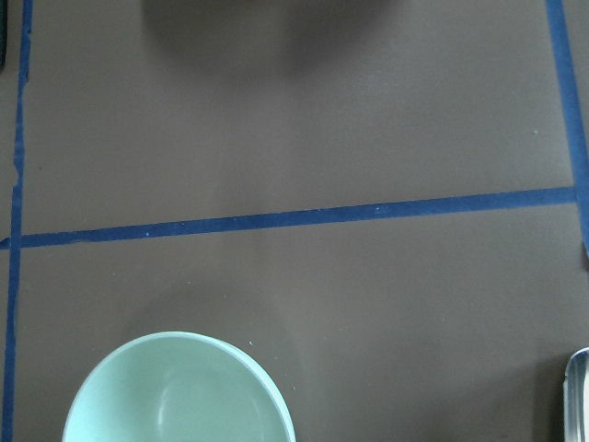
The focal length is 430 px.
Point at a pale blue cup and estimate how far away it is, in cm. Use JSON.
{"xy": [170, 386], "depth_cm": 27.9}
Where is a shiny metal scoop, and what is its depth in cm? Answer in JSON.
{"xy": [575, 386], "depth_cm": 22.7}
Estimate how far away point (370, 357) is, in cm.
26.8
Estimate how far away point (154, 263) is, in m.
0.304
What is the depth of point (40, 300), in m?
0.319
